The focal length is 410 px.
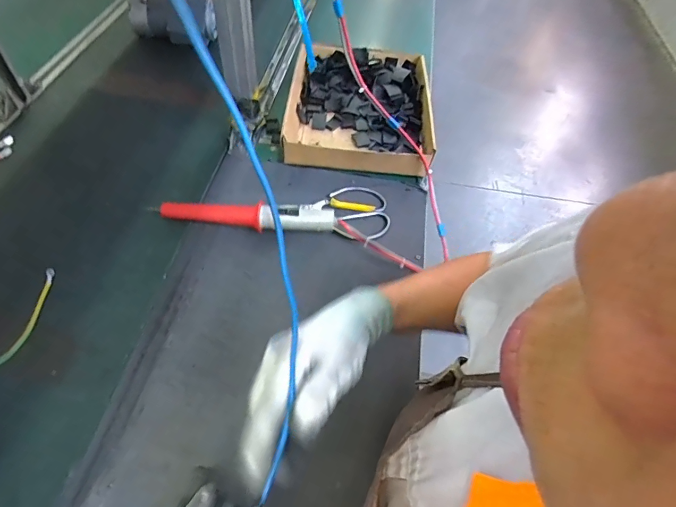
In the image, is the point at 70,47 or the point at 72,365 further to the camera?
the point at 70,47

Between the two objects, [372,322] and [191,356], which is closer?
[372,322]

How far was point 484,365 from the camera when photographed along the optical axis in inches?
10.48

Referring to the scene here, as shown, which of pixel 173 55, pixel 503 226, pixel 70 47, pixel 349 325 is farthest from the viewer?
pixel 503 226

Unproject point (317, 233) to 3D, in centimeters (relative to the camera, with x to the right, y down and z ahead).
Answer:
(-3.1, -3.0, 60.0)

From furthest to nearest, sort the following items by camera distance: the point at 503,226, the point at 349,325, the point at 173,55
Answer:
the point at 503,226 > the point at 173,55 > the point at 349,325

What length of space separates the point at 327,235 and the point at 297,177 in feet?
0.492

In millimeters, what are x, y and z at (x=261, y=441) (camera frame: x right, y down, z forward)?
(-52, 126, 274)

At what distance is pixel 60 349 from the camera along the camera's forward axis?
1.584 feet

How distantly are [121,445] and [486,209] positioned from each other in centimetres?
160.6

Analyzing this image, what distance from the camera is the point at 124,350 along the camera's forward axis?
19.15 inches

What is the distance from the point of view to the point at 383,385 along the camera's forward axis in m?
0.467

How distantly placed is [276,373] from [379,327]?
0.340 feet

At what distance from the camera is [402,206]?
0.701 metres

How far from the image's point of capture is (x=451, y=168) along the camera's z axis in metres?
1.884

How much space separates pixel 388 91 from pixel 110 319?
622mm

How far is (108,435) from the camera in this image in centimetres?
42.5

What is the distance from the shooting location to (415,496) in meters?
0.271

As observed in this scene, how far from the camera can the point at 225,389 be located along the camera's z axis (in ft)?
1.502

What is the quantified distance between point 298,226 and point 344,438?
284 millimetres

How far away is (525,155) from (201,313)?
1926 millimetres

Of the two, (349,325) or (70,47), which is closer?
(349,325)

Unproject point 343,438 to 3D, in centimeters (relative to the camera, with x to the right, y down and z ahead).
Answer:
(0.6, 19.9, 44.5)
